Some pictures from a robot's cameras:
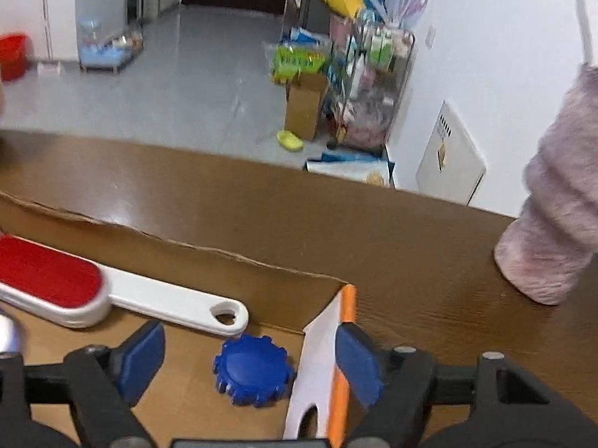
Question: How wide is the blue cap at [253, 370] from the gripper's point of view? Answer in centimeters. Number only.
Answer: 5.5

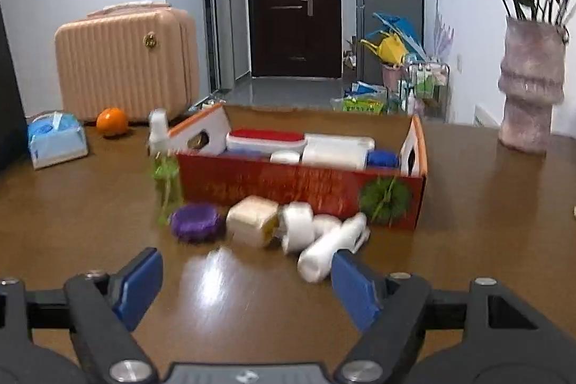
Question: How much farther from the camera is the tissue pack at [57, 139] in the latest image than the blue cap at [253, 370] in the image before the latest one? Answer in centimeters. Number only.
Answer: 35.4

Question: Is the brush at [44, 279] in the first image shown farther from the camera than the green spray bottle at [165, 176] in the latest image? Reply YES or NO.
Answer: NO

